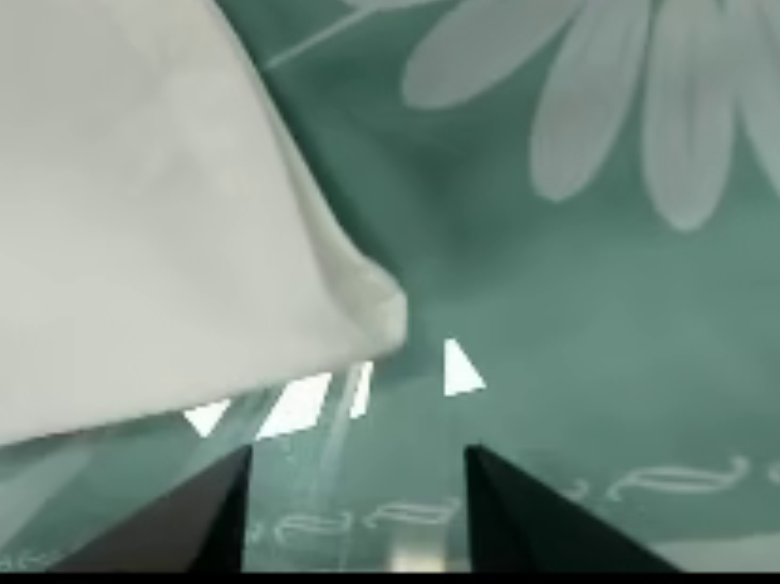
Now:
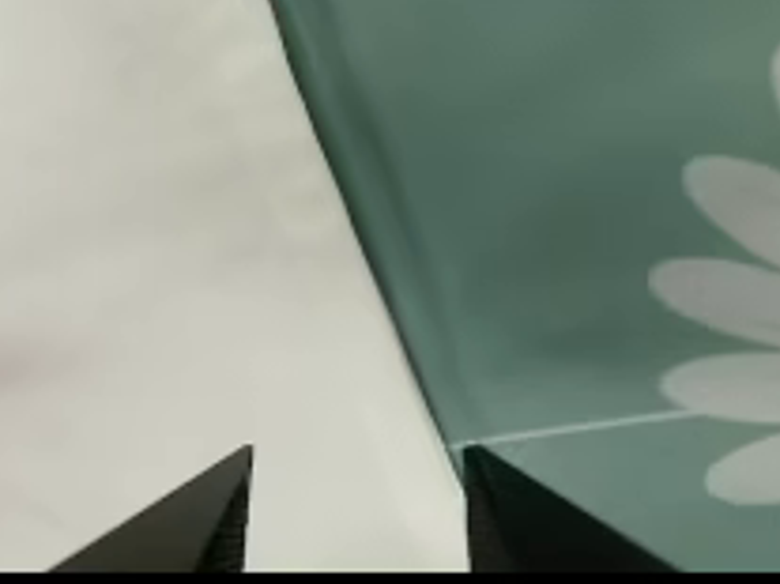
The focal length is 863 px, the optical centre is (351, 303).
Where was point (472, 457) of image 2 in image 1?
on the gripper
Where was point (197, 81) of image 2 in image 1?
out of view
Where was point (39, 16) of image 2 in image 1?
out of view
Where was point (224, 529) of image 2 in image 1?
on the gripper
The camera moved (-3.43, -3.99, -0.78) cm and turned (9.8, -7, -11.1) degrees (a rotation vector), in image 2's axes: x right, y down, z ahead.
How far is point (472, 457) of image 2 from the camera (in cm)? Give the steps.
Match in image 1: it moves with the camera, so can't triangulate
Depth ≈ 18.9 cm
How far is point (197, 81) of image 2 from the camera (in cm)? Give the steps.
Match in image 1: out of view, so can't triangulate
Depth ≈ 21.1 cm
